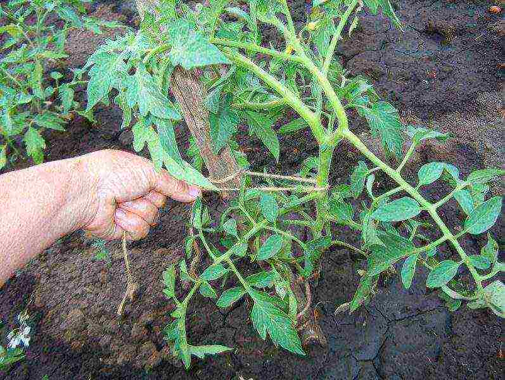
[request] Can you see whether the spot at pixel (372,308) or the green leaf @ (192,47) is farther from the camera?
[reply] The spot at pixel (372,308).
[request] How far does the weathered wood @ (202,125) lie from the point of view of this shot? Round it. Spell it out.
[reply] Seventy centimetres.
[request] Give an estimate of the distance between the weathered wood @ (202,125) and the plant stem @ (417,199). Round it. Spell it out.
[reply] Twenty-seven centimetres.
